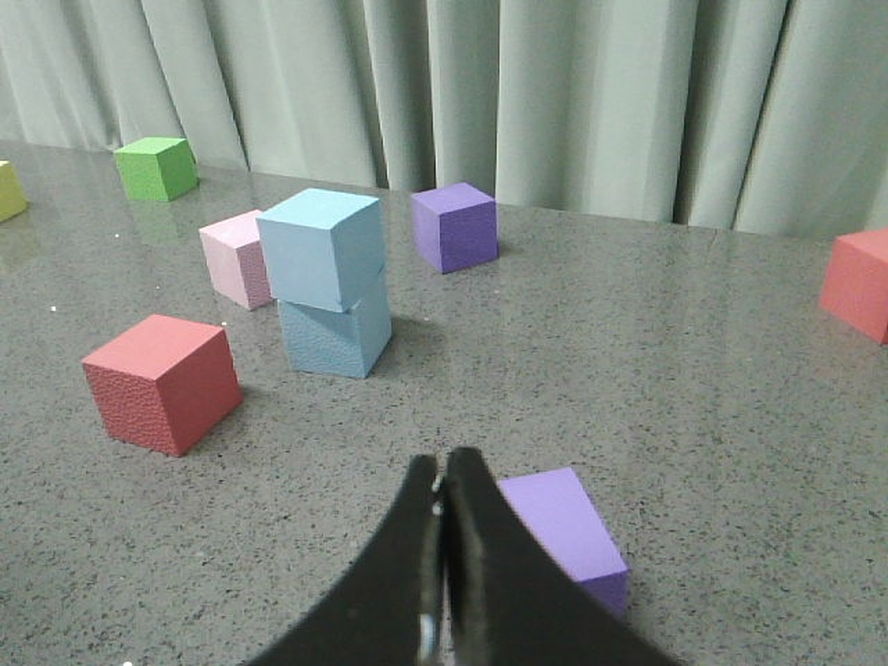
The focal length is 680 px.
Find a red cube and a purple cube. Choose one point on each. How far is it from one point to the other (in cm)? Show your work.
Red cube: pixel (161, 380), depth ≈ 40.4 cm
Purple cube: pixel (454, 215), depth ≈ 60.6 cm
Gap across the image ≈ 21.8 cm
Depth gap = 60.6 − 40.4 = 20.2 cm
Total distance = √(gap across the image² + depth gap²) = √(21.8² + 20.2²) = 29.7 cm
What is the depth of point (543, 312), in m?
0.56
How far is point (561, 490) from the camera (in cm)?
30.5
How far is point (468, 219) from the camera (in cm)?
61.5
